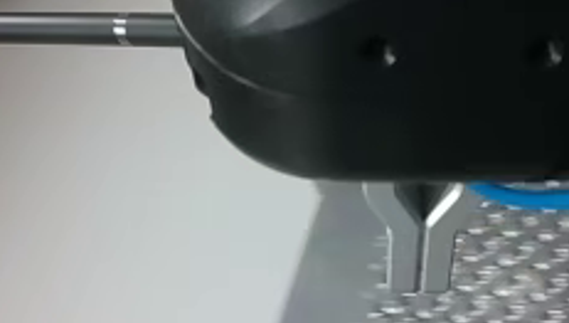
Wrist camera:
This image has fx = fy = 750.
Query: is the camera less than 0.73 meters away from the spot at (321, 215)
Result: yep
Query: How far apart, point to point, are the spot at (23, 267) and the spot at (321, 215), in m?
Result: 0.295
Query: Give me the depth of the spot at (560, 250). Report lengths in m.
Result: 0.405
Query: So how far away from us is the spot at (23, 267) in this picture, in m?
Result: 0.639
